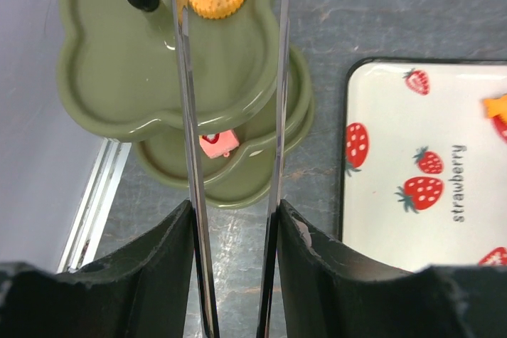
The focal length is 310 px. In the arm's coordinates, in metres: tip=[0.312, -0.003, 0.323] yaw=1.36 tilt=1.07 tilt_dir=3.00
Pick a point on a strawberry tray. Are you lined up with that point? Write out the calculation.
Strawberry tray: pixel (438, 203)
Spot straight below the gripper: (263, 220)
Offset right in the image ≈ 0.244 m
Offset up in the image ≈ 0.020 m
Image right, in the arm's axes = (cos(yaw), sin(yaw)) = (cos(1.36), sin(1.36)) = (0.209, 0.978)
Image up, in the arm's axes = (-sin(yaw), cos(yaw)) = (-0.978, 0.209)
Move = offset right · image right + offset up · image up = 0.244 · (0.209, 0.978) + 0.020 · (-0.978, 0.209) = (0.031, 0.243) m
Target = tip + move = (0.312, -0.003) + (0.031, 0.243) = (0.343, 0.240) m
Length of the move = √(0.031² + 0.243²) = 0.245 m
Lined up (within 0.02 m)? 0.245 ≥ 0.02, so no
